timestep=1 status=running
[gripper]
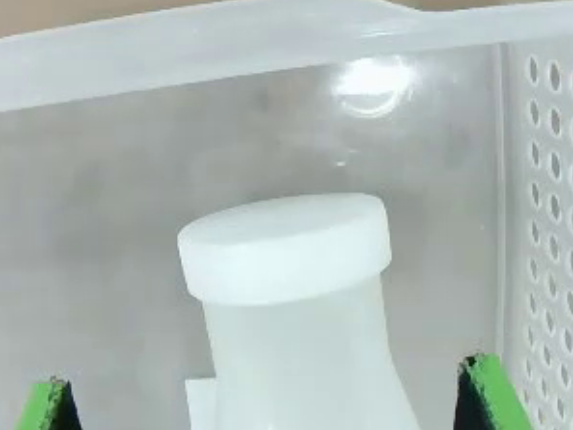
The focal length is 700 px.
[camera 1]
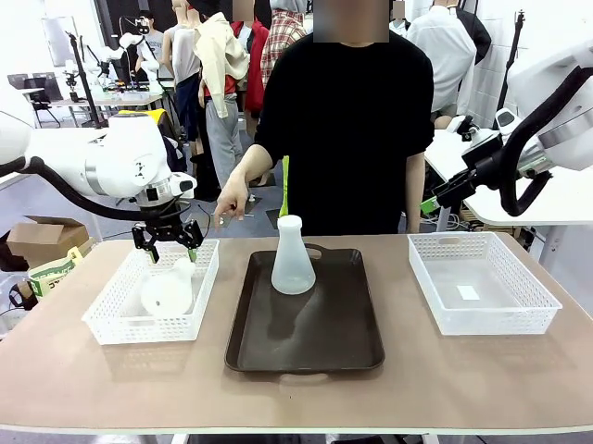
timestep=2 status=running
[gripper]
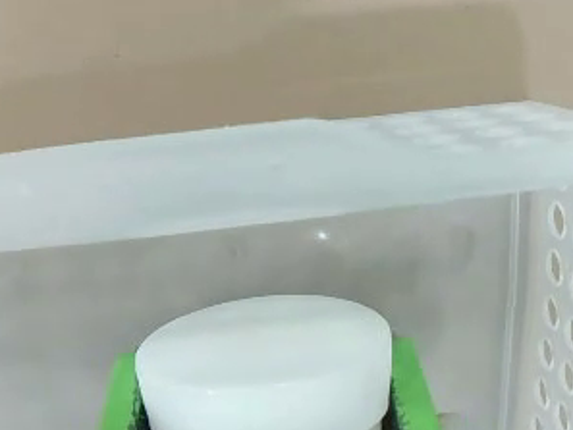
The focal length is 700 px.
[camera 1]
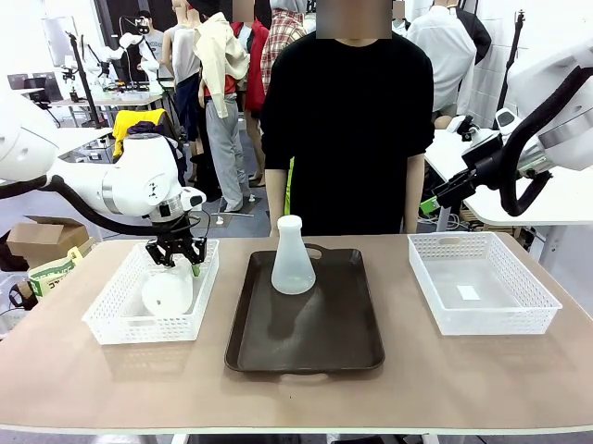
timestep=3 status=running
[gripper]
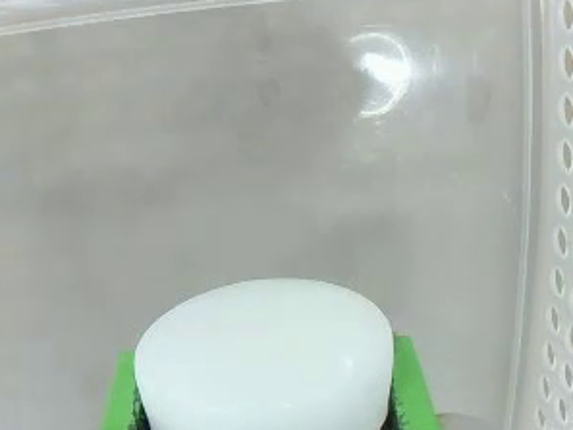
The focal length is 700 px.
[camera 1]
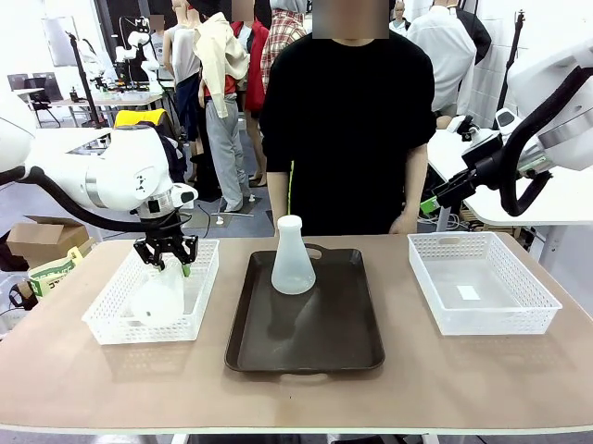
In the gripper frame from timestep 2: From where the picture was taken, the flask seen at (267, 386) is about 5 in away.
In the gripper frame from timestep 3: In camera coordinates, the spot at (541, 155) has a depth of 7 in.
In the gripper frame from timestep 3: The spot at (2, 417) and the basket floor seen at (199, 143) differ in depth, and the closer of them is the basket floor seen at (199, 143).
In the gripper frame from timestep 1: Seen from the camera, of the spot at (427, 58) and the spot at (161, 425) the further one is the spot at (161, 425).
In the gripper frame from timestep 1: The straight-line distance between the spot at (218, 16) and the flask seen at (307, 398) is 4 in.
